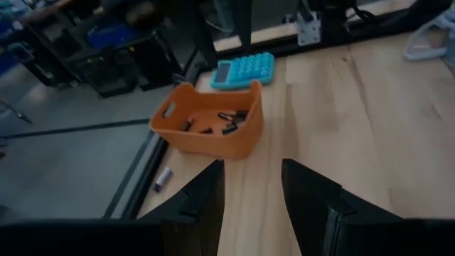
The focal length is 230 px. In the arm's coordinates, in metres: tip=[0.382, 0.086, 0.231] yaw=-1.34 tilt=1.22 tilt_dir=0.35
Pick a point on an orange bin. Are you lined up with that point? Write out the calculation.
Orange bin: pixel (197, 107)
Spot straight below the gripper: below the image
Gap right in the image ≈ -0.145 m
Gap up in the image ≈ 0.361 m
Image right, in the arm's axes = (cos(yaw), sin(yaw)) = (cos(-1.34), sin(-1.34)) = (0.229, -0.973)
Image up, in the arm's axes = (-sin(yaw), cos(yaw)) = (0.973, 0.229)
Move = gap right × image right + gap up × image up = -0.145 × (0.229, -0.973) + 0.361 × (0.973, 0.229) = (0.318, 0.224) m
New position = tip + move = (0.382, 0.086) + (0.318, 0.224) = (0.700, 0.310) m
Length of the move = √(0.318² + 0.224²) = 0.389 m
Lined up (within 0.02 m)? 0.389 ≥ 0.02, so no
